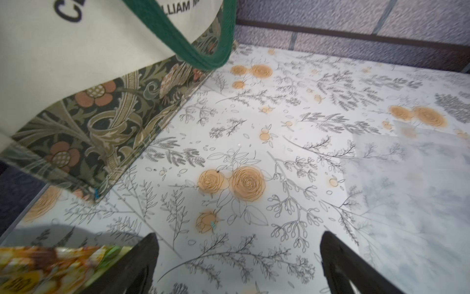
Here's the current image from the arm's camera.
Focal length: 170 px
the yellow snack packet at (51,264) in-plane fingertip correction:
149 mm left / 51 mm down
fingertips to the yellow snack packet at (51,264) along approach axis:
15 mm
